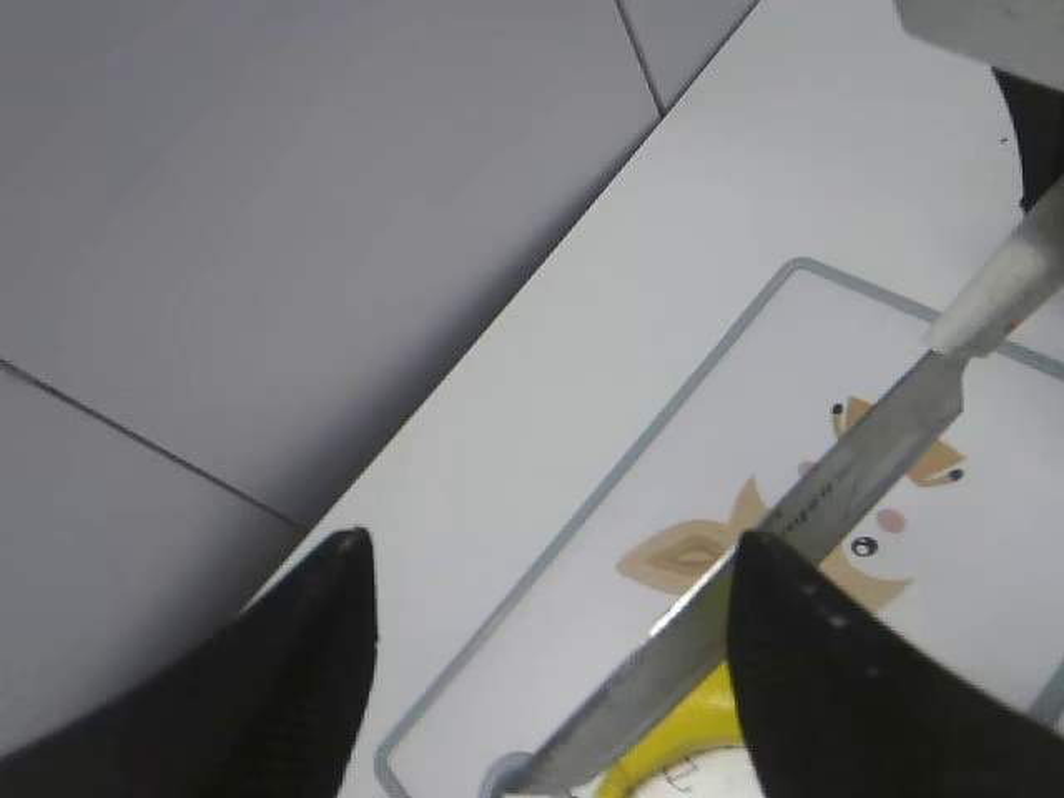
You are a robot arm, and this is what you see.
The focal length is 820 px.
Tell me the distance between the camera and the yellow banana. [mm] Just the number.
362
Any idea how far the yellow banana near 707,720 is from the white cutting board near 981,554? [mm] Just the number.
147
